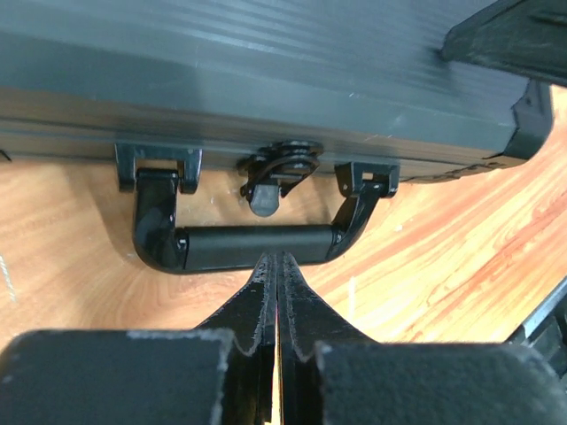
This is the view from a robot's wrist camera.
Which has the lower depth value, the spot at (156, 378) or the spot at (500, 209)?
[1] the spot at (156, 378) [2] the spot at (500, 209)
1
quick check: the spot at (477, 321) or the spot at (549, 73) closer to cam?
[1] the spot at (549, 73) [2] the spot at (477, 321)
1
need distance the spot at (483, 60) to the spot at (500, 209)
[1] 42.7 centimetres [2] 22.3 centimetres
2
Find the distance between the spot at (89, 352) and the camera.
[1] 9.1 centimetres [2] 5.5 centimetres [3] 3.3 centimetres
3
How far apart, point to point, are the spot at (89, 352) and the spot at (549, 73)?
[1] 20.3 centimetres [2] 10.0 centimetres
1
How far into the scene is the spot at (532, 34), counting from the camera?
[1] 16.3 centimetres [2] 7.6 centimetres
1
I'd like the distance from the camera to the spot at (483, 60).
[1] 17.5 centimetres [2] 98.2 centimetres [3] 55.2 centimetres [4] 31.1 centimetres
1
